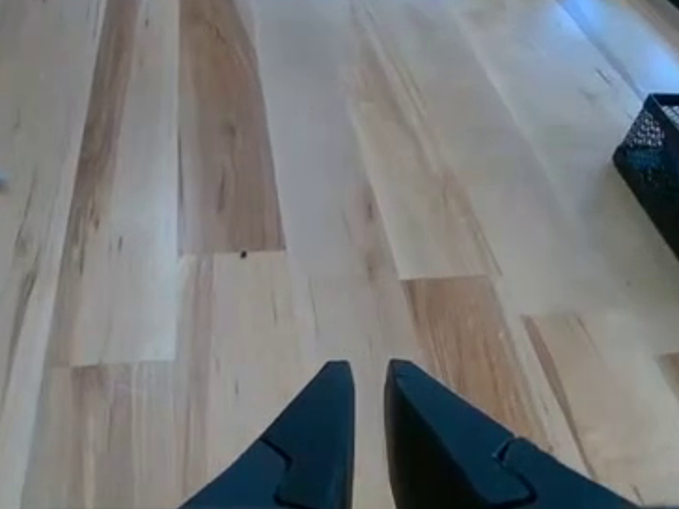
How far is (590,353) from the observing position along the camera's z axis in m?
0.231

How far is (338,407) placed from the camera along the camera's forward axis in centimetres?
8.3

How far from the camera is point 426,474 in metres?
0.080

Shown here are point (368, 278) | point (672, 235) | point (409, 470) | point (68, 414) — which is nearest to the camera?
point (409, 470)

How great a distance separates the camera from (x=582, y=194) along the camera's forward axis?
29.7 centimetres

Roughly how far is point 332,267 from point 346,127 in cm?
9.6

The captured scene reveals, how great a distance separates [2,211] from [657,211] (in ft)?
0.946

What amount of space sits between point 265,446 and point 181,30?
1.100 ft

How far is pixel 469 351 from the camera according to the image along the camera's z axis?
0.225 m

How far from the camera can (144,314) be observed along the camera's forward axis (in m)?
0.218

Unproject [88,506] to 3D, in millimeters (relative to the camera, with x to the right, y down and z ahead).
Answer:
(-73, 73, 170)

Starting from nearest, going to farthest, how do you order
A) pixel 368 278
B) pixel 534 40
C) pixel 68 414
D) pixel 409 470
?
pixel 409 470
pixel 68 414
pixel 368 278
pixel 534 40

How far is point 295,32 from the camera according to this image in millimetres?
371

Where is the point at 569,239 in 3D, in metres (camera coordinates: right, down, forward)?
(0.102, -0.006, 0.274)

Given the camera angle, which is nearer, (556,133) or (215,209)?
(215,209)

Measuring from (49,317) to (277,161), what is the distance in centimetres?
12.4

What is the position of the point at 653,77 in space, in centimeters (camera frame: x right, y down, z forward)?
(19.4, -10.9, 38.6)

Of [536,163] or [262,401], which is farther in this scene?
[536,163]

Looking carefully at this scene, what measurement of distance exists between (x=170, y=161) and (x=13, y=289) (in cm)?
9.2

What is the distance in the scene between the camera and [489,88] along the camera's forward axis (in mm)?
353

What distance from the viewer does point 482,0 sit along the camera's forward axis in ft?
1.419

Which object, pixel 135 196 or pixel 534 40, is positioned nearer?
pixel 135 196
